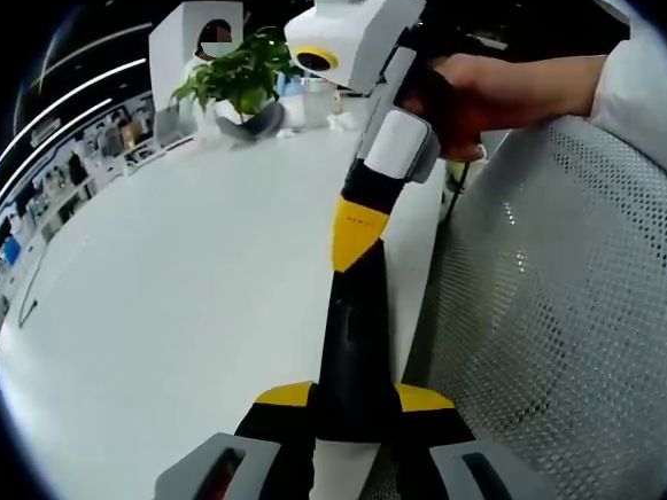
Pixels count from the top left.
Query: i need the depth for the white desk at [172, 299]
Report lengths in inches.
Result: Approximately 7.1 in
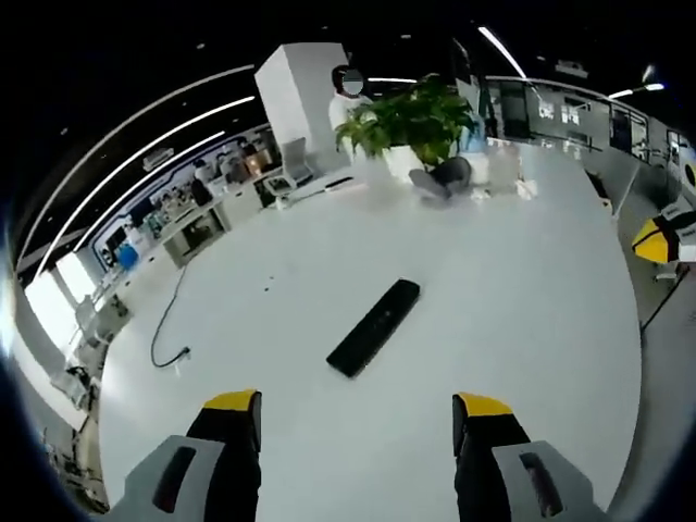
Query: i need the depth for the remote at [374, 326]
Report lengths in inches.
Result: Approximately 10.7 in
